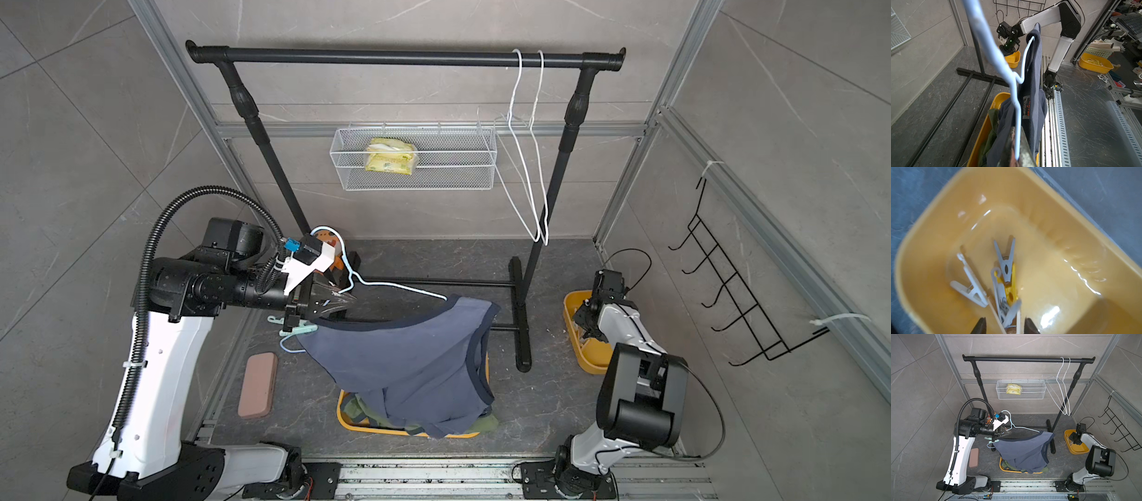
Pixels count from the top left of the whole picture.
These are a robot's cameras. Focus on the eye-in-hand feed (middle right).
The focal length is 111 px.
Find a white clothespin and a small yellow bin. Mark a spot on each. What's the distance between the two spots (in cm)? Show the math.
White clothespin: pixel (1019, 332), depth ≈ 14.7 cm
Small yellow bin: pixel (1042, 228), depth ≈ 14.7 cm
Offset across the image ≈ 13.1 cm
Depth offset = 14.7 − 14.7 = 0.0 cm
Total distance = √(offset across the image² + depth offset²) = √(13.1² + 0.0²) = 13.1 cm
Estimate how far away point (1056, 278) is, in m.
0.155
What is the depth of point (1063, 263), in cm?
15.4
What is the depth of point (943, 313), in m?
0.122
